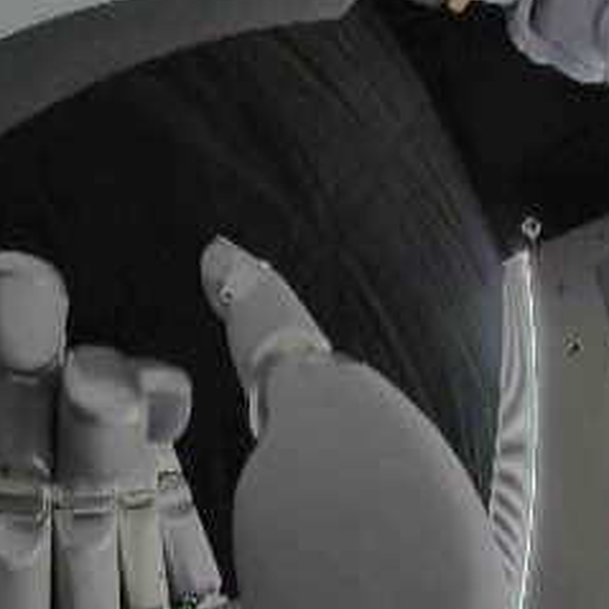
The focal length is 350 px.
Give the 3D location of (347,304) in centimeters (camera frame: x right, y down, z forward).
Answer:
(13.3, -0.3, 107.2)

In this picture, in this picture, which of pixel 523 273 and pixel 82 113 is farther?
pixel 523 273

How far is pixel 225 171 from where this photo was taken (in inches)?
34.61

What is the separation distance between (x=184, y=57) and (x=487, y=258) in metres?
2.15

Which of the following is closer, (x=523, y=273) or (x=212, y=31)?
(x=212, y=31)

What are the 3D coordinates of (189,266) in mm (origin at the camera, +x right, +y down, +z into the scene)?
(-244, -72, 719)

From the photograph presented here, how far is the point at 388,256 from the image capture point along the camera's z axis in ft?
4.33

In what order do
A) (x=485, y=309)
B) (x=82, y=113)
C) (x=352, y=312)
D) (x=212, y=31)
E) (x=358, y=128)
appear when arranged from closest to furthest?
(x=212, y=31), (x=82, y=113), (x=352, y=312), (x=358, y=128), (x=485, y=309)

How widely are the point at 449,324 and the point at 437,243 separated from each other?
1.091ft

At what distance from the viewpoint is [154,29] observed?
26.7 cm

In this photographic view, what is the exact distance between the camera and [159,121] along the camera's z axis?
776 millimetres

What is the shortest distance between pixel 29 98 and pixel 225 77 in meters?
0.91

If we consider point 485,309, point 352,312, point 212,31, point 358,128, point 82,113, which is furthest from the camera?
point 485,309

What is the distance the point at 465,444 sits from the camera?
1.43 m

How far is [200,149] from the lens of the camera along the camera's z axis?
0.84m

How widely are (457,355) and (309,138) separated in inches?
39.58

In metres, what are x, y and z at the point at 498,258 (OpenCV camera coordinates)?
(1.513, -0.341, 2.547)

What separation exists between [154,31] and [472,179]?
2792 millimetres

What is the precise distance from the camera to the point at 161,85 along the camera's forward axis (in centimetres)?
81.5

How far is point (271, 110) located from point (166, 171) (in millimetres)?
473

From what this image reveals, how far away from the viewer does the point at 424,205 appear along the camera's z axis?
5.584ft

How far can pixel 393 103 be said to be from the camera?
6.006 feet

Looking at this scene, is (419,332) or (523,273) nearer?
(419,332)
